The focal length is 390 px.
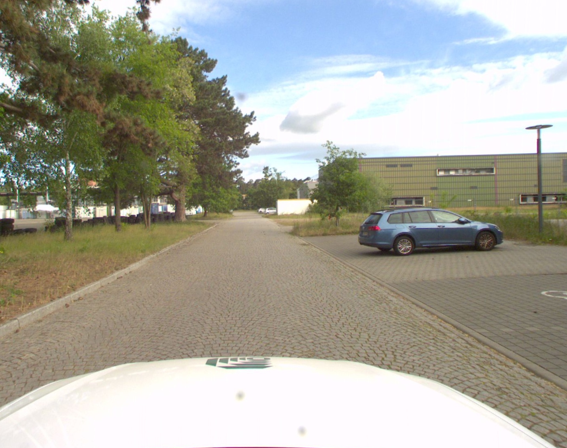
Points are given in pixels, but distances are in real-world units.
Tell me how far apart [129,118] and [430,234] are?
385 inches

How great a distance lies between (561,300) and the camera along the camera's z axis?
23.3 ft

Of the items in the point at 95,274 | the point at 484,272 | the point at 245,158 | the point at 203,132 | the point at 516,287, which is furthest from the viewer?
the point at 245,158

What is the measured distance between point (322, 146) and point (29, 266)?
1941cm

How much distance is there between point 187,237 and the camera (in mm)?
21466

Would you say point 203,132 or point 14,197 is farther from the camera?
point 203,132

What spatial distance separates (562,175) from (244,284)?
89241mm

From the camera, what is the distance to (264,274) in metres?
9.24

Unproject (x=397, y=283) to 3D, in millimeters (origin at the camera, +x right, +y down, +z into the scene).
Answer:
(2357, 1227, 8836)

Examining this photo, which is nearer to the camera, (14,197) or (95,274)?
(95,274)

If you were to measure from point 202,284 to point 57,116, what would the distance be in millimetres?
6586

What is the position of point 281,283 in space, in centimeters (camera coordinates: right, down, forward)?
(-10, 120, 813)

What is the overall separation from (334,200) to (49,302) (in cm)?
1888

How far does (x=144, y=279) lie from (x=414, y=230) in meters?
8.58

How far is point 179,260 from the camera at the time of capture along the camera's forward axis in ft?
40.3

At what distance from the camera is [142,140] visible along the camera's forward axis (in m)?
10.5

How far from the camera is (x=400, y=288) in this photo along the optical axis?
27.0 ft

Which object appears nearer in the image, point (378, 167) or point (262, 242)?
point (262, 242)

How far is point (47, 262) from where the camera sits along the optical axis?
857cm

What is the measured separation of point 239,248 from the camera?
50.9 ft

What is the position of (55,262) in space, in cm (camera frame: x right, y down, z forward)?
(-555, 92, 896)

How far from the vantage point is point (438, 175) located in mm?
78122

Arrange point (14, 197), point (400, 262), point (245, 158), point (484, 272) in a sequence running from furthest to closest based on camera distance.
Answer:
point (245, 158)
point (14, 197)
point (400, 262)
point (484, 272)
